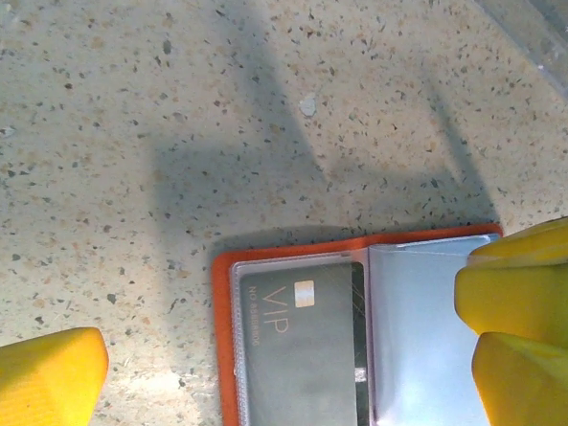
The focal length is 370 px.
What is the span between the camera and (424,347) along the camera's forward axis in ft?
0.567

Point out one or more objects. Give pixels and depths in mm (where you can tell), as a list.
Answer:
- holder [229, 301]: 160 mm
- dark card marked VIP [303, 353]: 168 mm
- clear plastic rack [542, 28]

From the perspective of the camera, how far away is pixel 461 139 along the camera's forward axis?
0.185 m

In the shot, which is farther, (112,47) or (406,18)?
(406,18)

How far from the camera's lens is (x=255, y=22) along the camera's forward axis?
0.159 metres

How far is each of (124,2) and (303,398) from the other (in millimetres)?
186

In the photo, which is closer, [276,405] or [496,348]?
[496,348]

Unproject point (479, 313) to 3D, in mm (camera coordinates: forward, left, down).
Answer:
(103, -54, 28)

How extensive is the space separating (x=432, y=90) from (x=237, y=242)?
119 millimetres

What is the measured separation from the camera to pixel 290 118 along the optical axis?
0.542ft

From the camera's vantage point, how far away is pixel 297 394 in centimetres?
16.9

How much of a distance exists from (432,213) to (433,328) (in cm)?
5.5

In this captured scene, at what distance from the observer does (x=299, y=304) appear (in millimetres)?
167

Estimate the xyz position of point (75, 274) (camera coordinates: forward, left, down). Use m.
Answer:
(0.149, 0.084, 0.025)

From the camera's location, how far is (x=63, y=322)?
0.149 meters

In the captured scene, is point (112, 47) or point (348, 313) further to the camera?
point (348, 313)

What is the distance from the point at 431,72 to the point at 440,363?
139 millimetres

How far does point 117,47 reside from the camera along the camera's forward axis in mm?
148
